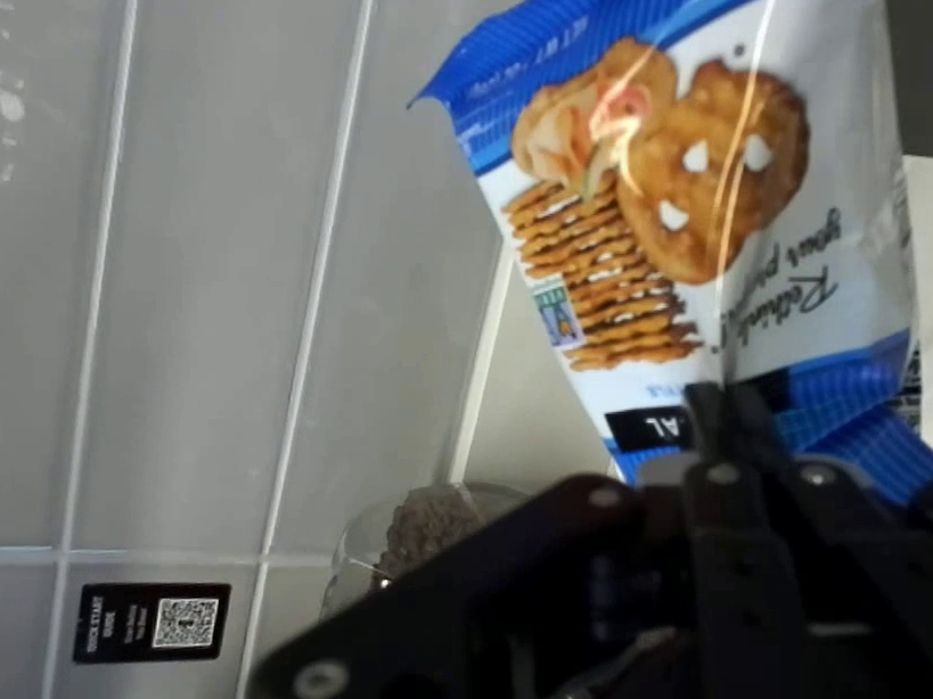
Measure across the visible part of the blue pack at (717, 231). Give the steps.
Actual size ≈ 7.2 cm
Edge pixels: (519, 260), (905, 205)
Apparent size = √((905 − 519)² + (260 − 205)²) = 390 px
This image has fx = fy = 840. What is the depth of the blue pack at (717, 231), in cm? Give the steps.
Depth = focal length × actual size ÷ apparent size = 840 × 7.2 ÷ 390 = 15.5 cm
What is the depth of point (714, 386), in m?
0.157
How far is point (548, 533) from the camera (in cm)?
11.1
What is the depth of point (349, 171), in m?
0.445
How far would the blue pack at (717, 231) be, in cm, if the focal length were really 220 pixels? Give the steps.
Depth = focal length × actual size ÷ apparent size = 220 × 7.2 ÷ 390 = 4.1 cm
